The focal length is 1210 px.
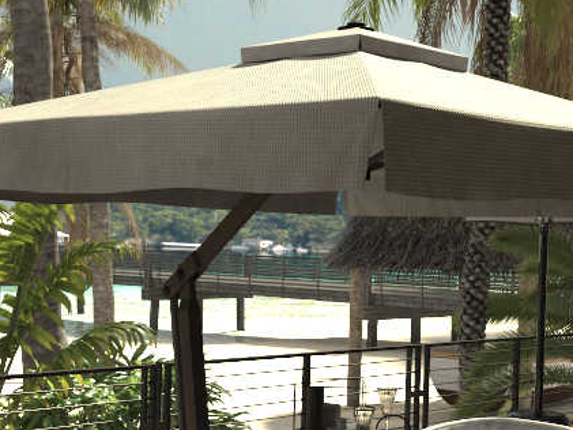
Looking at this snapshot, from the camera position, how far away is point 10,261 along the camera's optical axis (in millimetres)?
10105

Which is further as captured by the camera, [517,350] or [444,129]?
[517,350]

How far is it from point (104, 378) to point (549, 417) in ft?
23.3

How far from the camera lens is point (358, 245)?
81.0 ft

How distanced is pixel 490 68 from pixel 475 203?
29.0 feet

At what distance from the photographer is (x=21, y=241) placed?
10557mm

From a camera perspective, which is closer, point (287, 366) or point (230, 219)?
point (230, 219)

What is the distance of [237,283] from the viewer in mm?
43801

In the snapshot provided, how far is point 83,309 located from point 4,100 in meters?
24.8

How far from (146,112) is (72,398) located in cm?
909

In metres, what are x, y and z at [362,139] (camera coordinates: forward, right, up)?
(2.74, 0.17, 0.17)

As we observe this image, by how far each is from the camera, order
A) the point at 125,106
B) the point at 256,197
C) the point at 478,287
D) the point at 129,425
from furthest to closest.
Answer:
the point at 478,287, the point at 129,425, the point at 256,197, the point at 125,106

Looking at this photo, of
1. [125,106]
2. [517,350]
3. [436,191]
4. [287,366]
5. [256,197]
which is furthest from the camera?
[287,366]

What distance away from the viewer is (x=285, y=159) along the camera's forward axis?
2921 millimetres

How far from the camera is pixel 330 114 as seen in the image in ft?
9.25

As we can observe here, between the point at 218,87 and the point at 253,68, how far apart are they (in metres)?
0.39

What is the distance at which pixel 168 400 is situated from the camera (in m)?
5.21

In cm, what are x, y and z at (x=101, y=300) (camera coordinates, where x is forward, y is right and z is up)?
(2420, -363, -169)

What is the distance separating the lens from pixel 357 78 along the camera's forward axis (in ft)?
10.4

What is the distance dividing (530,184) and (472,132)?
28cm

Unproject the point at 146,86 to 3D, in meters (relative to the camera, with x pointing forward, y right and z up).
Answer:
(4.27, -0.48, 0.44)

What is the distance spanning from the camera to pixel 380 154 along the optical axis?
14.1 ft
